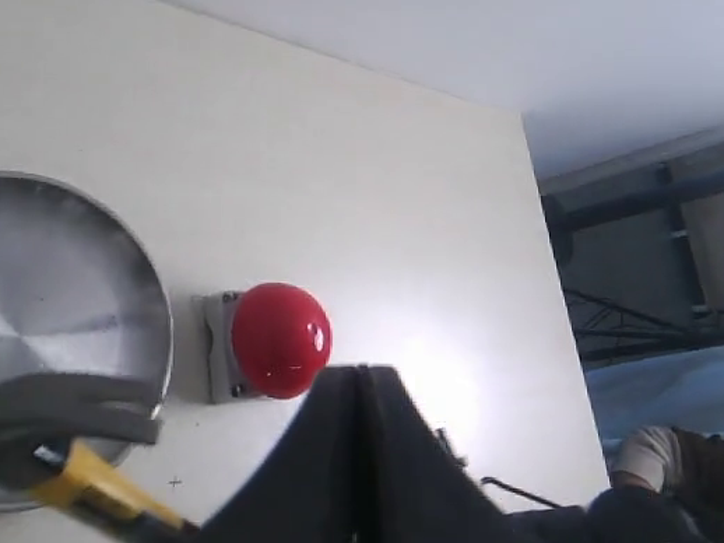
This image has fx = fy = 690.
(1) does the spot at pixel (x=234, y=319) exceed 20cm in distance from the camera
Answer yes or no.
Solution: Yes
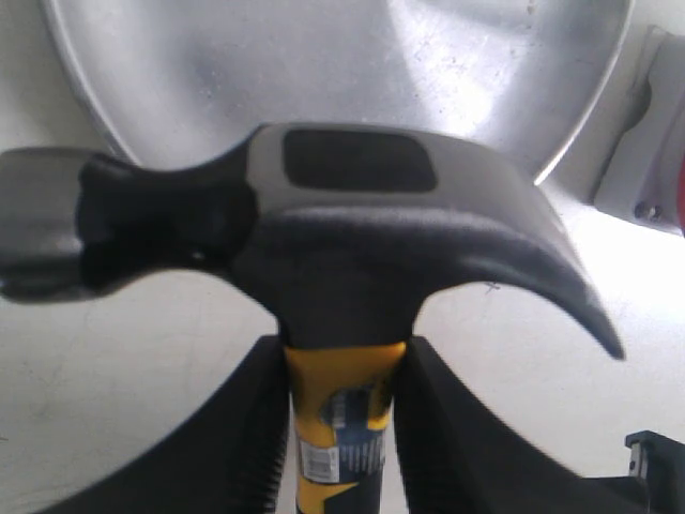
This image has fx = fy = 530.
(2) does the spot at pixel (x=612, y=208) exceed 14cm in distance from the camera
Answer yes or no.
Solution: Yes
